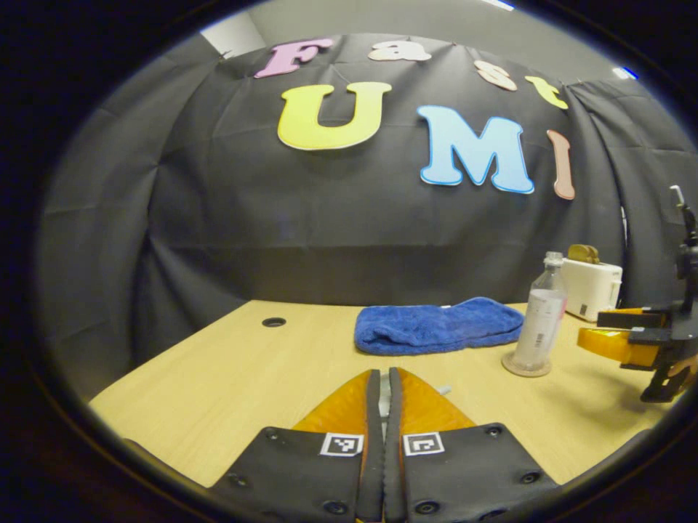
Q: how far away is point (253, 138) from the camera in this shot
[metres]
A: 0.571 m
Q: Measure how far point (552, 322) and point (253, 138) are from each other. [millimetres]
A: 858 mm
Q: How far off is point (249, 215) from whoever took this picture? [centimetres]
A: 60.3 cm
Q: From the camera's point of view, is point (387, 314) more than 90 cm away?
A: no
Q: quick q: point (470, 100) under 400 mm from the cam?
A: no
